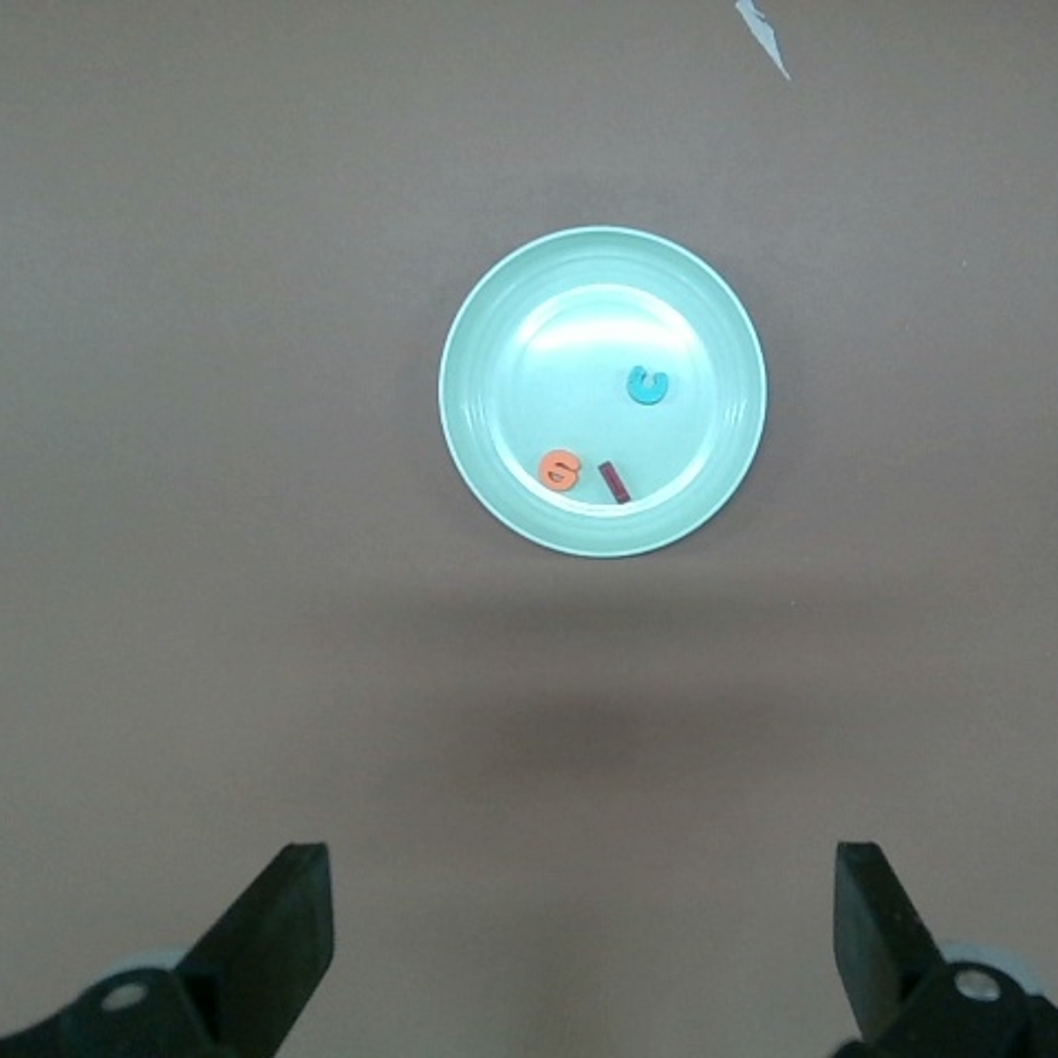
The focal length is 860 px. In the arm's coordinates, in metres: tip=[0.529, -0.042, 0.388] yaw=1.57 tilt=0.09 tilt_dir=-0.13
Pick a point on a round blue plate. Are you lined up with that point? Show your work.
Round blue plate: pixel (560, 342)
Going straight down, the gripper lands at: (630, 529)
Error right in the picture: about -0.041 m
Error up in the picture: about 0.115 m
Picture right, in the arm's axes = (cos(yaw), sin(yaw)) = (cos(1.57), sin(1.57)) = (0.001, 1.000)
Picture up, in the arm's axes = (-sin(yaw), cos(yaw)) = (-1.000, 0.001)
Move = error right * picture right + error up * picture up = -0.041 * (0.001, 1.000) + 0.115 * (-1.000, 0.001) = (-0.115, -0.041) m
Goal = tip + move = (0.529, -0.042) + (-0.115, -0.041) = (0.414, -0.083) m
Length of the move = sqrt((-0.115)^2 + (-0.041)^2) = 0.122 m
Lined up (within 0.02 m)? 0.122 >= 0.02, so no
